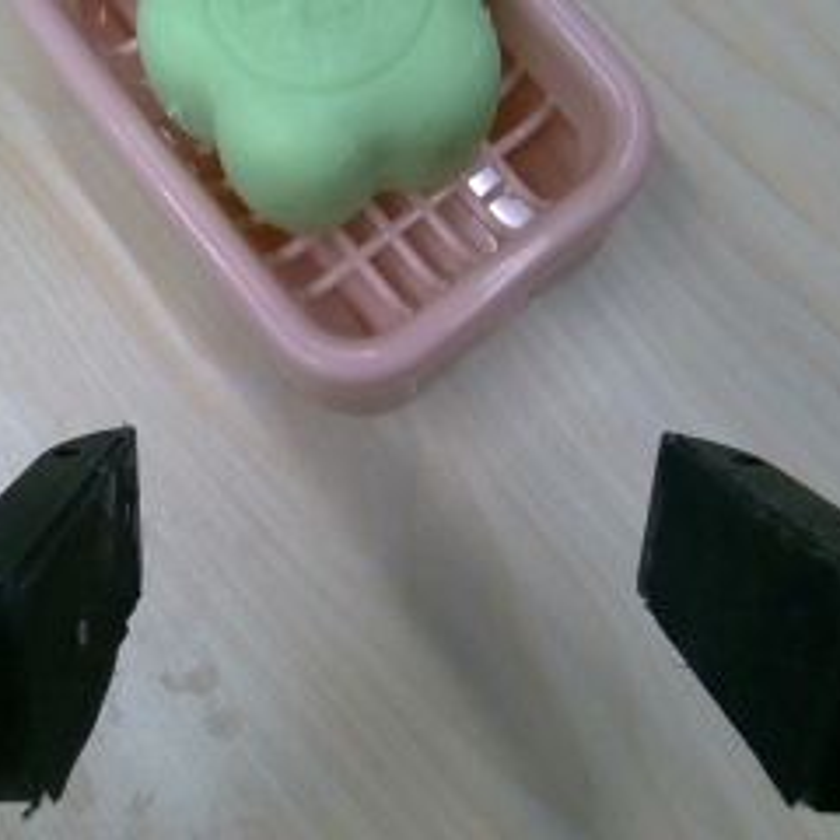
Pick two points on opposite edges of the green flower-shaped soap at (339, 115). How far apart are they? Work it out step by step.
Real span ≈ 5.7 cm
Edges: (169, 115), (491, 115)
Span in pixels = 491 - 169 = 322 px
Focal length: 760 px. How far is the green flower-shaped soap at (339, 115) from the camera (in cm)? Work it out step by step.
Distance from the camera = focal length × real span / span in pixels = 760 × 5.7 / 322 = 13.5 cm
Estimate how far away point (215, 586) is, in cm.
16.8
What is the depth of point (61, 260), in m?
0.178
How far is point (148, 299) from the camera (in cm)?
17.5
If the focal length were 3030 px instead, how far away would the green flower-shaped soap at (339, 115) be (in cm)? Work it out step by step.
Distance from the camera = focal length × real span / span in pixels = 3030 × 5.7 / 322 = 53.6 cm
